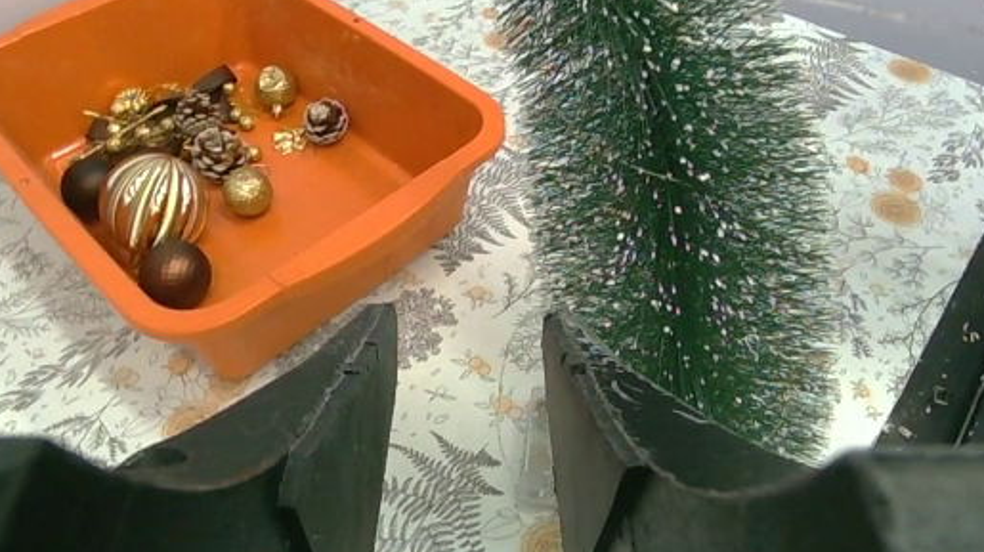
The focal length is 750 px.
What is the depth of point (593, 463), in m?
0.091
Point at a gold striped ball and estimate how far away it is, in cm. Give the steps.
Position in the image: (153, 197)
Opposite edges: (104, 223), (203, 182)
Size in the image = √((203 − 104)² + (223 − 182)²) = 107 px
Real size ≈ 7.3 cm
Distance = focal length × real size ÷ size in the image = 750 × 7.3 ÷ 107 = 51.2 cm
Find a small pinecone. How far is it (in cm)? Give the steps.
Position in the image: (216, 149)
Opposite edges: (201, 131), (230, 170)
Size in the image = √((230 − 201)² + (170 − 131)²) = 49 px
Real size ≈ 3.9 cm
Distance = focal length × real size ÷ size in the image = 750 × 3.9 ÷ 49 = 59.7 cm
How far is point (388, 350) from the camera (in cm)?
13.8
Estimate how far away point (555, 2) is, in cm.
18.8
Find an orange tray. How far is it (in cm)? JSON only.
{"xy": [327, 207], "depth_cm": 60.4}
